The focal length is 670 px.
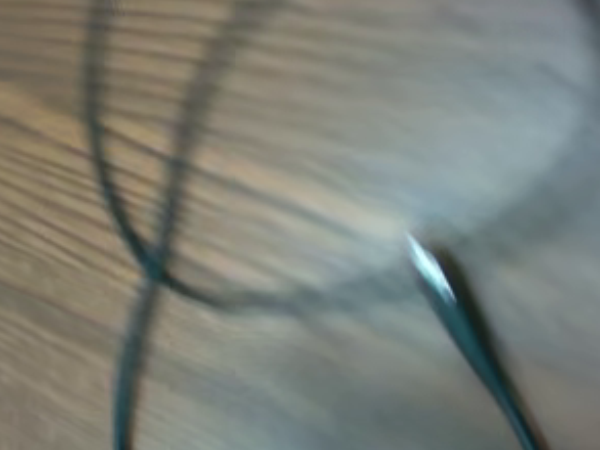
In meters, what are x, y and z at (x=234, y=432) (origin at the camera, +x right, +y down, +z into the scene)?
(-0.022, 0.070, 0.219)

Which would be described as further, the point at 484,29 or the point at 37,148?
the point at 37,148

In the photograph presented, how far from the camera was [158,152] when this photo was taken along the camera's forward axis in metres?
0.230

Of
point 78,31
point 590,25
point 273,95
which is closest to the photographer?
point 590,25

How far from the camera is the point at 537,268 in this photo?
0.643 feet

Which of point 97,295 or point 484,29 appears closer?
point 484,29

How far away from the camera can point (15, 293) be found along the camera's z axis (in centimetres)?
24.6

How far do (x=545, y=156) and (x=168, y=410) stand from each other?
145 mm

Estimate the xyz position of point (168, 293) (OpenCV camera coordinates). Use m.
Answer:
(-0.046, 0.024, 0.228)

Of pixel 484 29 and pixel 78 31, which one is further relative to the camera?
pixel 78 31

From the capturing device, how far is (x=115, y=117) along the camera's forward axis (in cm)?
23.6

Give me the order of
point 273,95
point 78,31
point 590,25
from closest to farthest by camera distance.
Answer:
point 590,25 < point 273,95 < point 78,31

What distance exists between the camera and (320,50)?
21.6cm

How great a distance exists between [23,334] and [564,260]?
18.9 cm

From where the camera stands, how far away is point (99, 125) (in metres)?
0.238

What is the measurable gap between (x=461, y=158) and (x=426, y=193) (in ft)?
0.046

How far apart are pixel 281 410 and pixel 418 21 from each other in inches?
5.08

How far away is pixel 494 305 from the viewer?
0.199 meters

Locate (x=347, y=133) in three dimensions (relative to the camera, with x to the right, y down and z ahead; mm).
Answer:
(14, -28, 212)

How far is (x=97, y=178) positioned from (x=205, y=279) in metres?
0.056

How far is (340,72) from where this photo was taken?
21.4cm

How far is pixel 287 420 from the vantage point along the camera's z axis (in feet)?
0.702

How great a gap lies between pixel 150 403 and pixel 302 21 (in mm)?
140
